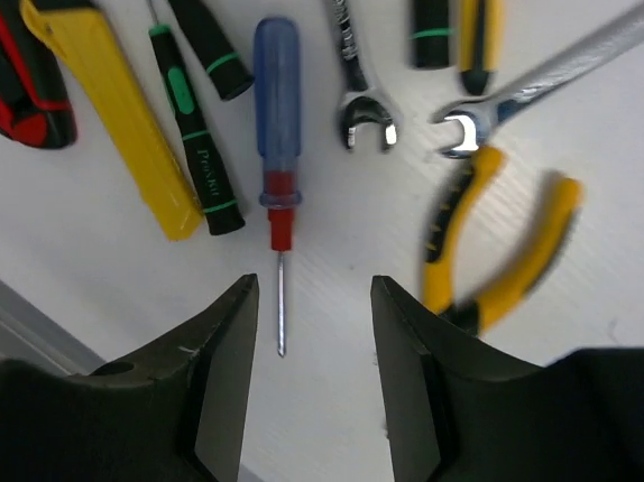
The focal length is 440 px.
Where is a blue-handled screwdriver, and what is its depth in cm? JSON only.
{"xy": [277, 81], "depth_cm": 18.9}
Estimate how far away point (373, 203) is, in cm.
21.3
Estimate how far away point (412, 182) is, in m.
0.208
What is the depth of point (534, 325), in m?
0.222
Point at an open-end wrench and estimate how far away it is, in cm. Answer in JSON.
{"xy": [479, 117], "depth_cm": 19.5}
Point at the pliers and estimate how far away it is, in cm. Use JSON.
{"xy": [505, 292], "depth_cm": 20.8}
